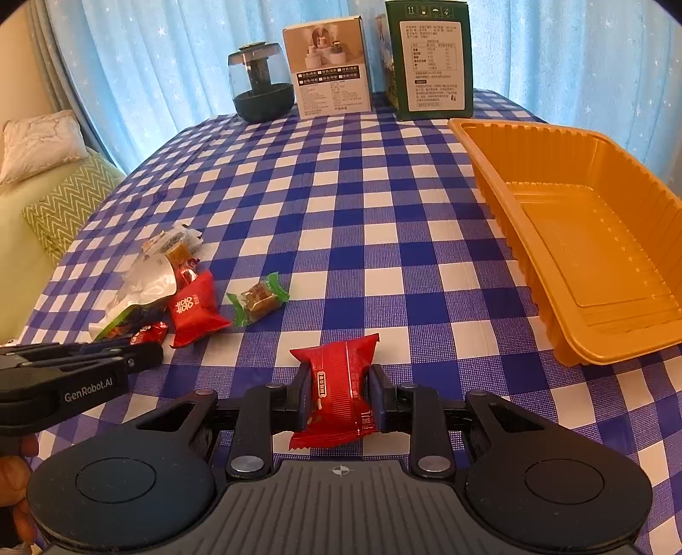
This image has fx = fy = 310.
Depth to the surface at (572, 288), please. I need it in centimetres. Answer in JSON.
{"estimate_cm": 19.7}

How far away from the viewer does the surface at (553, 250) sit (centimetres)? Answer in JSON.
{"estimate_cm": 22.5}

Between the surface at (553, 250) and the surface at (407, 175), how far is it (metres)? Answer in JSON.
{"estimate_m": 0.174}

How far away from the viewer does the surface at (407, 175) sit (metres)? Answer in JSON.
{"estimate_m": 0.327}

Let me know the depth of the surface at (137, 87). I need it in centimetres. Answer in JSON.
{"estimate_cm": 84.8}

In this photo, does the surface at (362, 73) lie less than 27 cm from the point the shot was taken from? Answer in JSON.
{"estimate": false}

